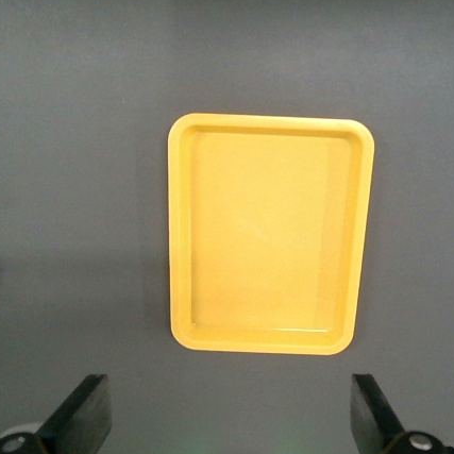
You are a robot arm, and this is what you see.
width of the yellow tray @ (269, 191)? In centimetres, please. About 26.3 centimetres.
